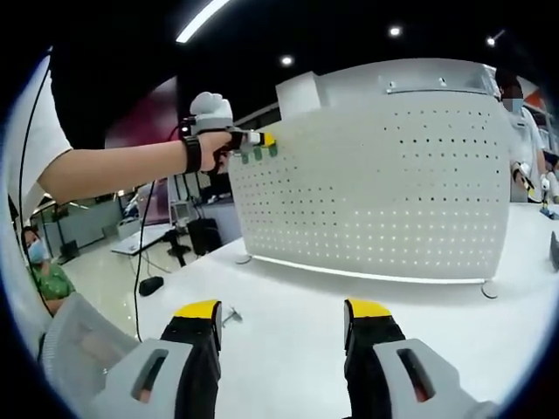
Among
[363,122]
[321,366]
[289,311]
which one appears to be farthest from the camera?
[289,311]

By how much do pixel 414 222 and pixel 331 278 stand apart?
22.4cm

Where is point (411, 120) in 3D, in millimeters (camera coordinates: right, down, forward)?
(224, -166, 229)

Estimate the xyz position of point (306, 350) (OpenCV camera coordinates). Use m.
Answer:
(0.036, 0.204, 0.223)

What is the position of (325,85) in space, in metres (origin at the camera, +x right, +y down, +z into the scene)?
(0.699, -2.133, 2.405)

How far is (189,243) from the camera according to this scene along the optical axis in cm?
336.9

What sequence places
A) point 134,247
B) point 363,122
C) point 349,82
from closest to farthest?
1. point 363,122
2. point 134,247
3. point 349,82

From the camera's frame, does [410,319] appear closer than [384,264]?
Yes

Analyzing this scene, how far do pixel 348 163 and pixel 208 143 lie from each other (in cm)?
25.6

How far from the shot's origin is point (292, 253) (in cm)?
48.6

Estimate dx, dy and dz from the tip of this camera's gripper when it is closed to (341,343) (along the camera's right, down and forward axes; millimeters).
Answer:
(79, 140, 93)

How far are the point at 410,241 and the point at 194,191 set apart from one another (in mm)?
5447

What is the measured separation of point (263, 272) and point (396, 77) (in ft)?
9.936

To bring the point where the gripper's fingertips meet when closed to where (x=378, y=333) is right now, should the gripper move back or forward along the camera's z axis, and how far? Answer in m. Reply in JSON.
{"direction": "back", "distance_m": 0.063}

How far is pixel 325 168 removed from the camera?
362 millimetres

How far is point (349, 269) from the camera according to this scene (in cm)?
39.3

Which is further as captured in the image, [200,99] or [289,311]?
[289,311]

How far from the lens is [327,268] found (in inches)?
16.97

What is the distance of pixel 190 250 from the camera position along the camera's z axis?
2.974 m

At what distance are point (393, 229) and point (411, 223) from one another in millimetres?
39

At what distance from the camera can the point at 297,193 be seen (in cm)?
42.0

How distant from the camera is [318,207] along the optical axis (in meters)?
0.398

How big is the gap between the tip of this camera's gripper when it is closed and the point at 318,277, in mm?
316

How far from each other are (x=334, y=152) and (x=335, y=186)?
69 millimetres

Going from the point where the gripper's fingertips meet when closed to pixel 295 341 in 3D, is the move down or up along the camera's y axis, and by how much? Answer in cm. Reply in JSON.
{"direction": "down", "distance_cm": 14.7}

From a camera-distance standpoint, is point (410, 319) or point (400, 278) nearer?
point (410, 319)

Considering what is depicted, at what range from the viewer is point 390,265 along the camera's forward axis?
32.9 centimetres
